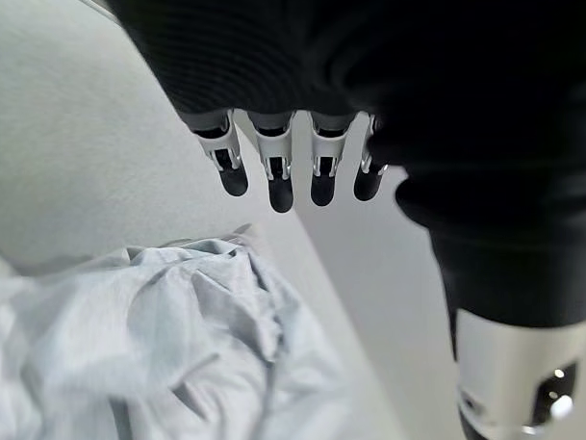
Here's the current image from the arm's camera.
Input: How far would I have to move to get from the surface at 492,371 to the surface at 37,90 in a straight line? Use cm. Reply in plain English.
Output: Looks like 40.4cm.
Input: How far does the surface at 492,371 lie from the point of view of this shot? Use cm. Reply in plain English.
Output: Roughly 6.0cm.
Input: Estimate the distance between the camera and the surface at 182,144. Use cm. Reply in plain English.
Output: The camera is 40.7cm from the surface at 182,144.
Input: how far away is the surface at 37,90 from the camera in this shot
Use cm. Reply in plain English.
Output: Maybe 30.0cm.
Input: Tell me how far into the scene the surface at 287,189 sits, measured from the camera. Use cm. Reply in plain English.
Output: The camera is 19.2cm from the surface at 287,189.
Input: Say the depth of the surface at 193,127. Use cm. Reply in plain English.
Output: Roughly 11.0cm from the viewpoint.
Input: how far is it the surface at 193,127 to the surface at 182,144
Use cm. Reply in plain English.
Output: 32.4cm or so.
